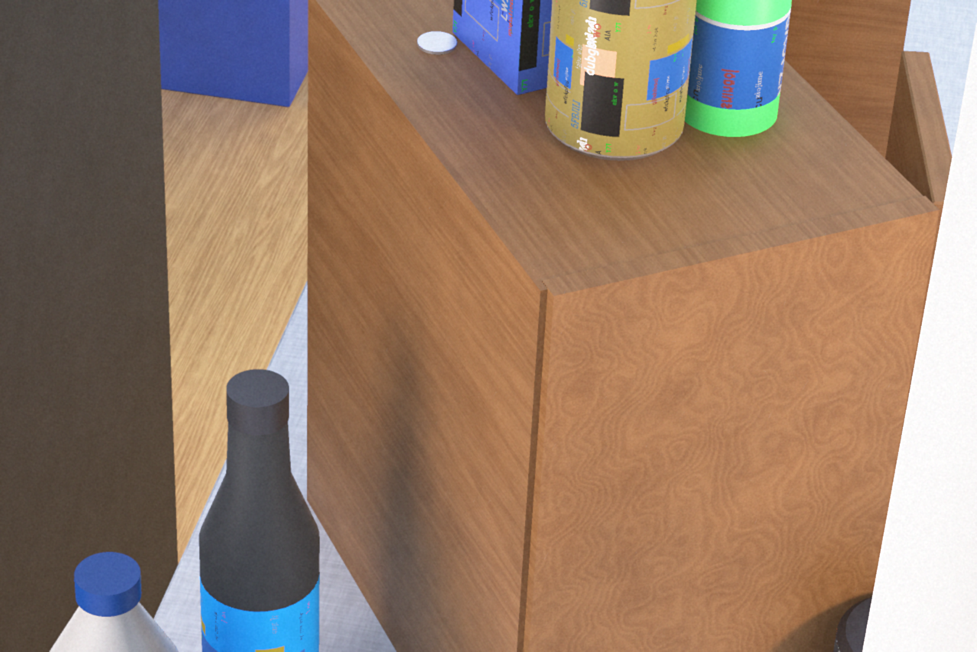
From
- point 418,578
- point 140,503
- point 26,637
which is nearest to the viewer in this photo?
point 418,578

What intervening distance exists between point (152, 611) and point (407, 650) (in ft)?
4.083

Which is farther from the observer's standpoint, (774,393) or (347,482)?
(347,482)

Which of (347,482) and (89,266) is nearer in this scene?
(347,482)

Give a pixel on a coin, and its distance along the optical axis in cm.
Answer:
[436, 43], 131.1 cm

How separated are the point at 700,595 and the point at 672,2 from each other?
0.298 m

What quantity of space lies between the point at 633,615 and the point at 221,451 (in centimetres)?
179.4

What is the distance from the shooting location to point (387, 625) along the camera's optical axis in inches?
57.32

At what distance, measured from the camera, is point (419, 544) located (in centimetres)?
137.4

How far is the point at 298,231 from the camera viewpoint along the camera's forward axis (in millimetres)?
3406

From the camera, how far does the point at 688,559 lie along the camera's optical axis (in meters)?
1.274

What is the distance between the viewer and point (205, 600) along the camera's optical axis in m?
1.317

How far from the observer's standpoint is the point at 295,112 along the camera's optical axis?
3642 millimetres

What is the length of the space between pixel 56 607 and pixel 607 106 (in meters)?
1.217

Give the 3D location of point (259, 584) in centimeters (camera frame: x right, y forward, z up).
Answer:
(-11.2, 129.2, -12.6)

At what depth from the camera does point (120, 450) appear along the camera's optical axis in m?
2.430

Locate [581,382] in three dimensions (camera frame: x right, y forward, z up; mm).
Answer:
(41, 1178, -25)

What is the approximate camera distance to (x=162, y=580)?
2660 mm
